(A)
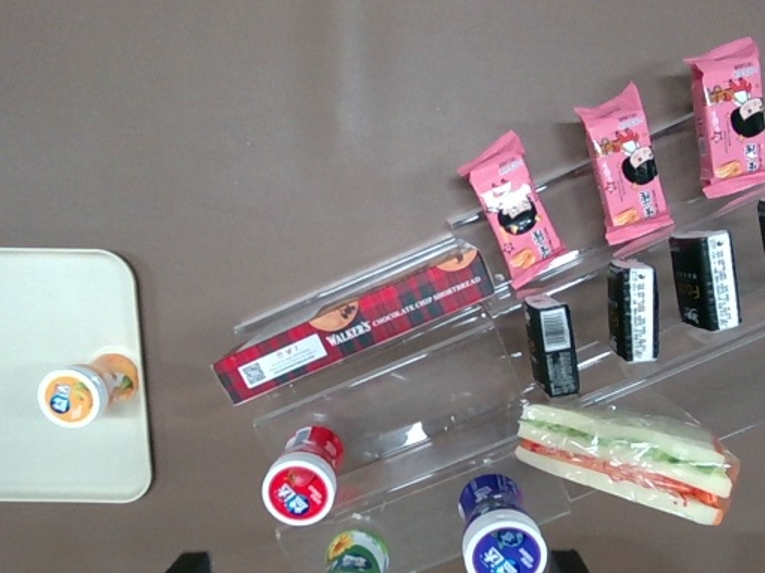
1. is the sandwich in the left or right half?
right
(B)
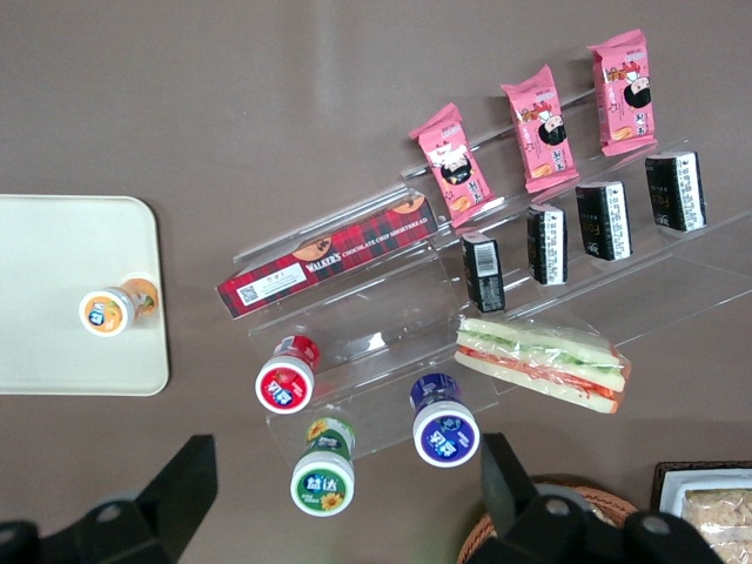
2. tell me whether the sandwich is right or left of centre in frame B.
right
